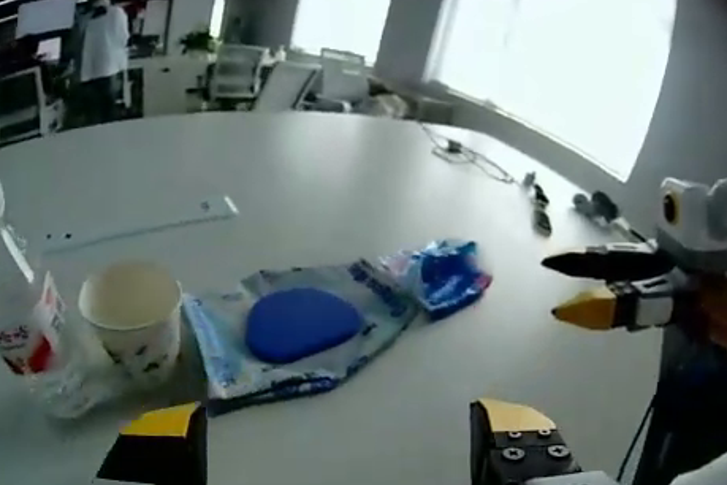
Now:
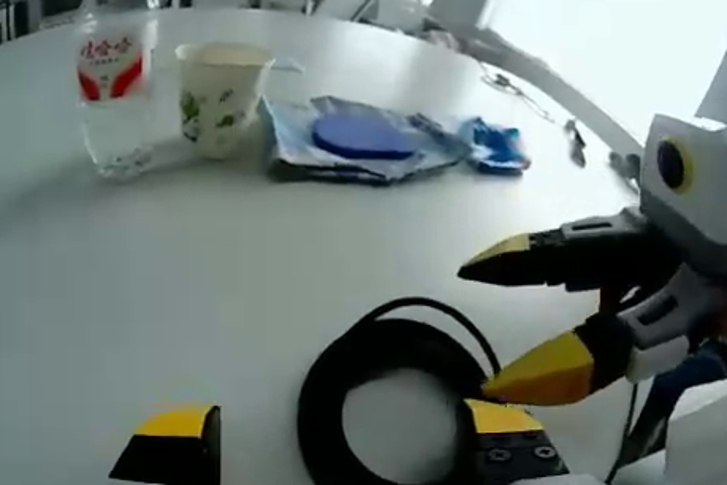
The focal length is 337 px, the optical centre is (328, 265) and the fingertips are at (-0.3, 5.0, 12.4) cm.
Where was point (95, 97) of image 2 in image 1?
[20, 372]
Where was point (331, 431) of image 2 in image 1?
out of view
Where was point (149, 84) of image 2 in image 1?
[64, 347]
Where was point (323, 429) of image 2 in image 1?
out of view
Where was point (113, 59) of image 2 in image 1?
[19, 345]
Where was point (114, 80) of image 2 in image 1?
[28, 360]
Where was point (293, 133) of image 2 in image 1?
[226, 344]
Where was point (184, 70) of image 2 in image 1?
[95, 328]
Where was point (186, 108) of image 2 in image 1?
[110, 354]
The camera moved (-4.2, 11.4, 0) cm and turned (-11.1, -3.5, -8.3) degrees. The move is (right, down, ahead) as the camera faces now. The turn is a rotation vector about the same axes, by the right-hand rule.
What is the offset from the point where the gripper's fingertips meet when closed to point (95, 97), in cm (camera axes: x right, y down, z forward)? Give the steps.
In image 1: (20, 372)
Lens distortion: too large to triangulate
Estimated depth ≈ 15.2 cm
Right of the camera ≈ -14.5 cm
Down from the camera ≈ -10.4 cm
Offset = (right, down, depth) − fingertips = (-14.5, -10.4, 15.2) − (-0.3, 5.0, 12.4) = (-14.2, -15.4, 2.8) cm
If I closed now, would that point be between the fingertips? no
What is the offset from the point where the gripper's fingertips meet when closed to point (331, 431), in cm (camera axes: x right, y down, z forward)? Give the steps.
In image 1: out of view, so can't triangulate
Estimated depth ≈ 13.4 cm
Right of the camera ≈ 0.1 cm
Down from the camera ≈ 7.2 cm
Offset = (right, down, depth) − fingertips = (0.1, 7.2, 13.4) − (-0.3, 5.0, 12.4) = (0.4, 2.2, 1.0) cm
If I closed now, would that point be between the fingertips? no
